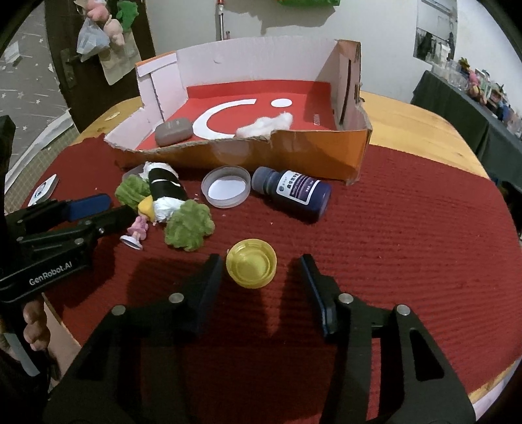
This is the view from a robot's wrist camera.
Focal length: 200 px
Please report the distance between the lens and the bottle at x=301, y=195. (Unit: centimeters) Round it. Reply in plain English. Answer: The distance from the camera to the bottle at x=301, y=195 is 13cm.
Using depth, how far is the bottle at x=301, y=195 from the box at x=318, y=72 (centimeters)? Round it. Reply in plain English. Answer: The direct distance between the bottle at x=301, y=195 and the box at x=318, y=72 works out to 24cm.
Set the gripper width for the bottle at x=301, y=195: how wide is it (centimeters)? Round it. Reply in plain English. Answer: The breadth of the bottle at x=301, y=195 is about 3cm.
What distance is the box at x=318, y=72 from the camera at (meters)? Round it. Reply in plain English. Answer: From the viewpoint of this photo, the box at x=318, y=72 is 0.25m away.
